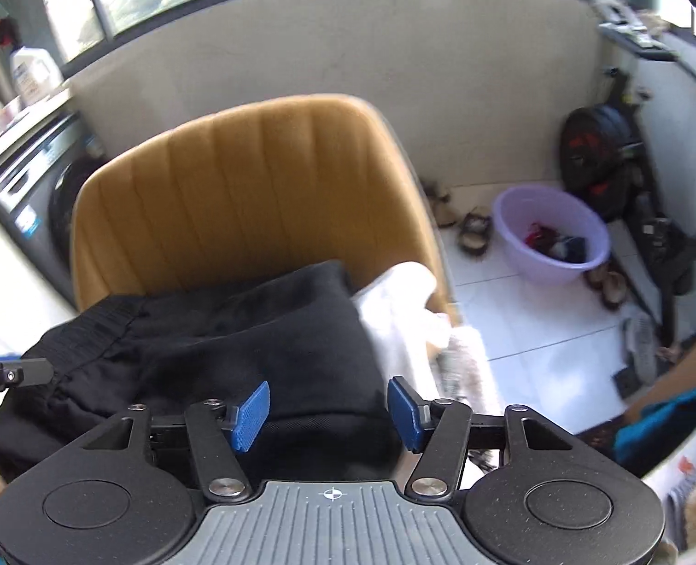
Depth to point (516, 274), please. Reply in plain English.

The z-distance from the camera to point (516, 274) is 114.1 cm.

Find the distance between point (404, 57) and point (367, 230). Reply in plain English.

The Euclidean distance from point (404, 57) to point (367, 230) measures 114.6 cm.

Of the two, point (108, 541) and point (404, 57), which one is farther back? Reply in plain English.

Of point (108, 541) and point (404, 57), the more remote from the camera is point (404, 57).

Any idea how far point (108, 541) is from point (437, 24)? Reply in plain English.

As the crow flies, point (108, 541) to point (437, 24) is 142.3 cm.

Between point (516, 274) and point (363, 89), how far is it? Reply in plain English.

Measured point to point, point (363, 89) and point (516, 274) are 89.2 cm apart.

Quick one: point (437, 24) or point (367, 230), which is farther out from the camera? Reply in plain English.

Of point (367, 230) and point (437, 24), the one with the larger depth is point (437, 24).

I'm checking: point (363, 89) further than 200 cm from the camera? Answer yes or no.

no

I want to know how far point (125, 141) is from the camera. Reply in plain English.

The depth at point (125, 141) is 115.5 cm.

